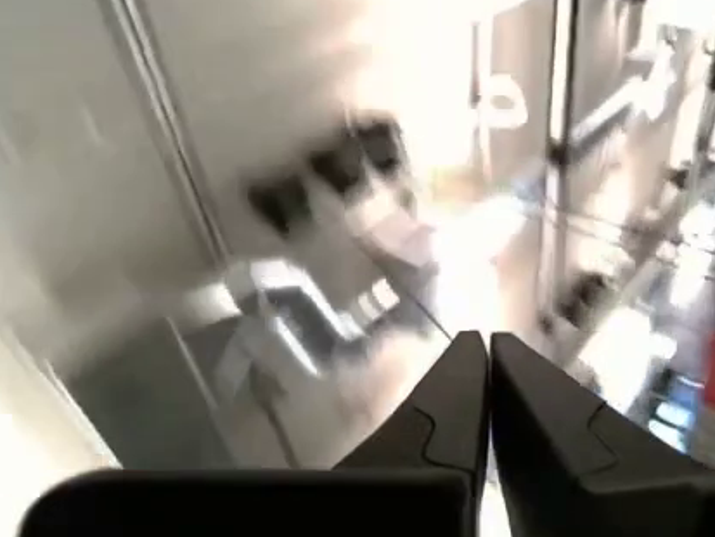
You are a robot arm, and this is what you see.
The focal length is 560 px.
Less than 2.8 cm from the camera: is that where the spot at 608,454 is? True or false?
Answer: False
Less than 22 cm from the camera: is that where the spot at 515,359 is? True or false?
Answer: True
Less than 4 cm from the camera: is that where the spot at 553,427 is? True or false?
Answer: False
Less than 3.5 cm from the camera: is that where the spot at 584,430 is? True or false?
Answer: False
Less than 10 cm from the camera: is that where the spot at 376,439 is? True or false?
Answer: True
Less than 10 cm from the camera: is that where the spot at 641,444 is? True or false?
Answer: True
